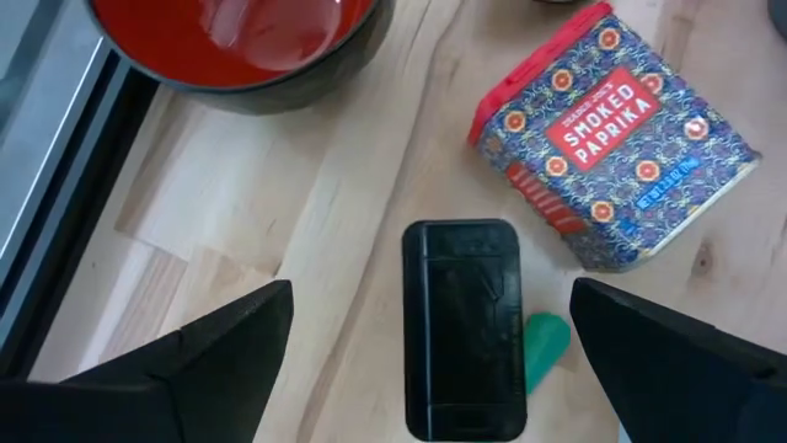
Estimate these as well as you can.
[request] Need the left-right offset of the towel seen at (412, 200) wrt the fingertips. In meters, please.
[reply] I don't see the towel anywhere in the frame.
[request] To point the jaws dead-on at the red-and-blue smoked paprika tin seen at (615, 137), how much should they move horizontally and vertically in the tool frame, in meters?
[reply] 0.068 meters to the right, 0.037 meters up
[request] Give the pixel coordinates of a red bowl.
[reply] (235, 38)
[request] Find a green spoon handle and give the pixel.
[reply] (547, 345)
